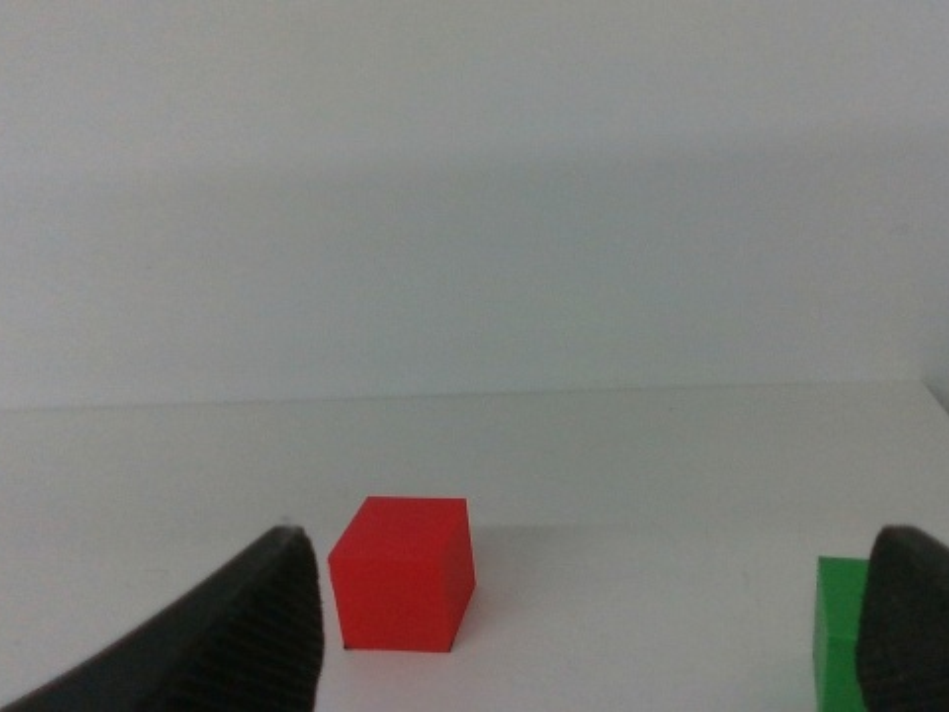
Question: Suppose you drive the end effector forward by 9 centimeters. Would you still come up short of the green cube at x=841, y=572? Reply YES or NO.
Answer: YES

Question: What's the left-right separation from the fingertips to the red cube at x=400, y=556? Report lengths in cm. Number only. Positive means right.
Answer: -7.0

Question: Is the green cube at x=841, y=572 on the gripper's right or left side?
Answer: right

